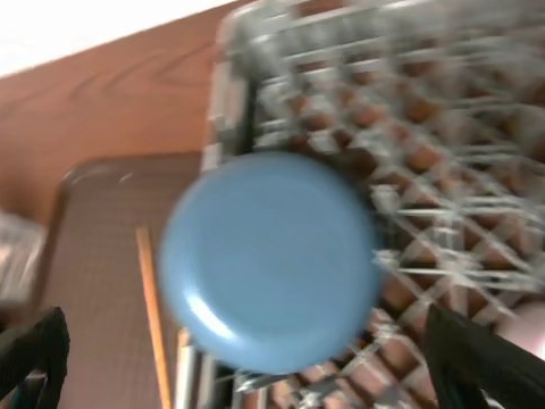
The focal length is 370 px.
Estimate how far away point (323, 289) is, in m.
0.285
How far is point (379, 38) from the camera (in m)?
0.408
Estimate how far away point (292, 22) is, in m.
0.407
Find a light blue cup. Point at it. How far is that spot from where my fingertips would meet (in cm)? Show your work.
Where the fingertips would meet: pixel (247, 337), depth ~ 9.5 cm
Light blue cup: pixel (270, 272), depth ~ 28.7 cm
Forward = object depth - fingertip depth = 28.7 - 9.5 = 19.2 cm
Right of the fingertips ~ 1.7 cm
Down from the fingertips ~ 1.9 cm
Straight-line distance = sqrt(forward**2 + right**2 + down**2) = sqrt(19.2**2 + 1.7**2 + 1.9**2) = 19.4 cm
